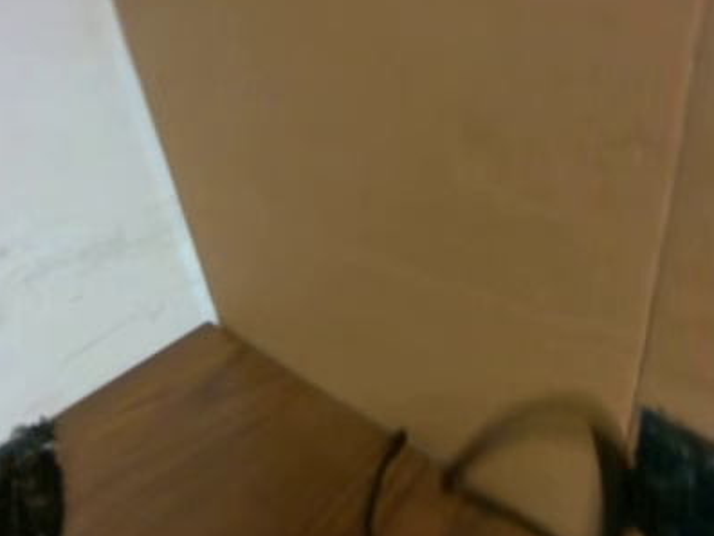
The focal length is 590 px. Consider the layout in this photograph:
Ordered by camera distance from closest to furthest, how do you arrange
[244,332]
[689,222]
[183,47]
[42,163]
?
1. [689,222]
2. [183,47]
3. [42,163]
4. [244,332]

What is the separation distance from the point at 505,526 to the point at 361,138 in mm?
269

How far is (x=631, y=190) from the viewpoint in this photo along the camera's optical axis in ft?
0.79

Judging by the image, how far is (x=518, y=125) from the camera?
26.3 cm

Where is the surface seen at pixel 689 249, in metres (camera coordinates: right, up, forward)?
(0.132, 0.007, 0.235)

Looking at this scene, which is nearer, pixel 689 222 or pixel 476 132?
pixel 689 222

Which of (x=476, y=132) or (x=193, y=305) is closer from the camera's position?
(x=476, y=132)

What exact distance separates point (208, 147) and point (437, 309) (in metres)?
0.23

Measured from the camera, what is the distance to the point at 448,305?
35.4 centimetres

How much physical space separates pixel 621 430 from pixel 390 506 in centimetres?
17.7

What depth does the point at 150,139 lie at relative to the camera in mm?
519

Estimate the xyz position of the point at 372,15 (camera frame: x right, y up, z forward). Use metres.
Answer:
(0.007, 0.125, 0.290)

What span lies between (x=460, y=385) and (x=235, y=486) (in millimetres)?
196

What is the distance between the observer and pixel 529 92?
251mm

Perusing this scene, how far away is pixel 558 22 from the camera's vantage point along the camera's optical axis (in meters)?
0.23

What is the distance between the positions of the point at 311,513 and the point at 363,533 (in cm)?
4.2

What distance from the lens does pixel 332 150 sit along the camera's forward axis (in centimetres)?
36.1

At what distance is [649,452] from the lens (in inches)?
3.26

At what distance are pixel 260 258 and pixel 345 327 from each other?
9.9cm

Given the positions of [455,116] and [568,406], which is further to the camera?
[568,406]

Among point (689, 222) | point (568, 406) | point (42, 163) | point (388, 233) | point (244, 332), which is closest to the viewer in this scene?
point (689, 222)

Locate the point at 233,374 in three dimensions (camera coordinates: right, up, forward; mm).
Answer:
(-118, -102, 556)

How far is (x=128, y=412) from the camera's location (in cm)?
53.0
